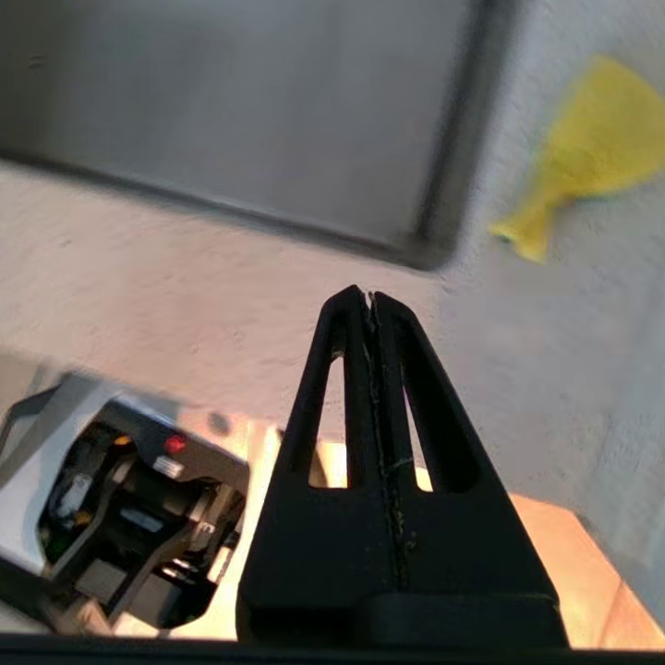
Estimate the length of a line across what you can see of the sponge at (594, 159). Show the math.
Actual size ≈ 10.3 cm
Edge pixels: (516, 253), (654, 88)
Apparent size = sqrt((654 - 516)^2 + (253 - 88)^2) = 215 px
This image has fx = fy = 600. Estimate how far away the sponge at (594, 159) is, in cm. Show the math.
Depth = focal length * actual size / apparent size = 600 * 10.3 / 215 = 28.7 cm
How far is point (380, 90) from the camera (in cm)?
52.1
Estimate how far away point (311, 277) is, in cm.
31.9
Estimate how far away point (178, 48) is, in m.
0.54
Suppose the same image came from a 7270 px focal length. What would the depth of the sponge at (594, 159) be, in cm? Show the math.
Depth = focal length * actual size / apparent size = 7270 * 10.3 / 215 = 348.3 cm
